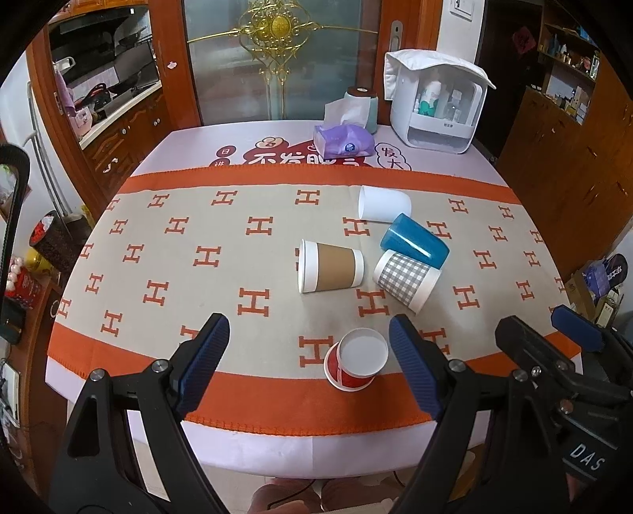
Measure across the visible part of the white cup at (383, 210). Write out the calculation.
Real size ≈ 6.5 cm
Edges: (382, 223), (387, 188)
Size in pixels = √((387 − 382)² + (223 − 188)²) = 35 px
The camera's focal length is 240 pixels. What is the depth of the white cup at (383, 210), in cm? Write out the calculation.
Depth = focal length × real size / size in pixels = 240 × 6.5 / 35 = 44.6 cm
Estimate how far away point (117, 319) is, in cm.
31.2
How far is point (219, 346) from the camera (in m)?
0.105
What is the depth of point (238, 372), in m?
0.286
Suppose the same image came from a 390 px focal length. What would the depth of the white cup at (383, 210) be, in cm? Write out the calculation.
Depth = focal length × real size / size in pixels = 390 × 6.5 / 35 = 72.4 cm
